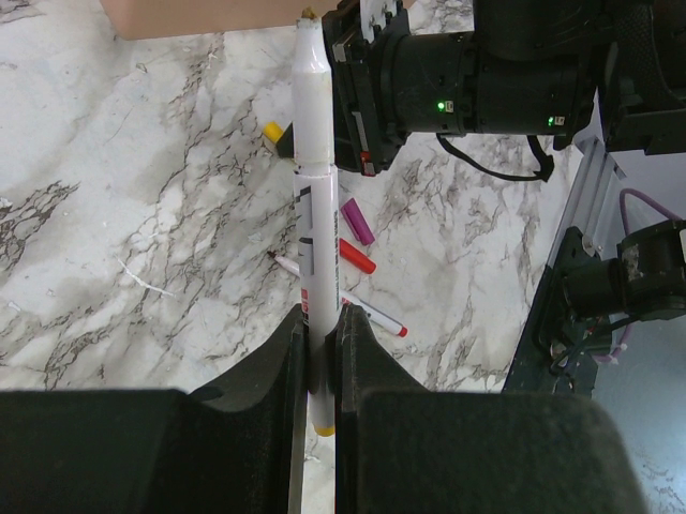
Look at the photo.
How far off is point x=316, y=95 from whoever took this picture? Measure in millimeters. About 84 millimeters
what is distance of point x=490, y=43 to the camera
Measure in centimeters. About 19.9 centimeters
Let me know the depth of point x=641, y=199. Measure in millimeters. About 694 millimeters
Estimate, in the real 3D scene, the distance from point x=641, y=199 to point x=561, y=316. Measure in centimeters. About 36.2 centimeters
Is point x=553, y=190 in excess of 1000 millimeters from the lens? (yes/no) No
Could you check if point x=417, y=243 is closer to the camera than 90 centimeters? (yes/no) Yes
